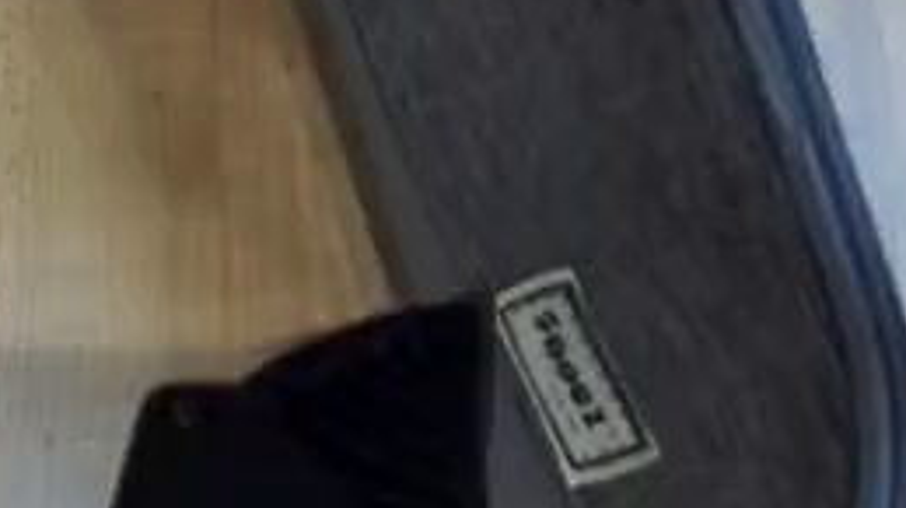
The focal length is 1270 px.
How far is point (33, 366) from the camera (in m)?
0.234
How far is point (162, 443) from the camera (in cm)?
15.2
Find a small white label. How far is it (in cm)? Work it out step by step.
Position in the image: (575, 383)
Opposite edges: (524, 283), (618, 479)
Size in the image = √((618 − 524)² + (479 − 283)²) = 217 px
Real size ≈ 3.8 cm
Depth = focal length × real size / size in the image = 1270 × 3.8 / 217 = 22.2 cm
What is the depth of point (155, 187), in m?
0.247
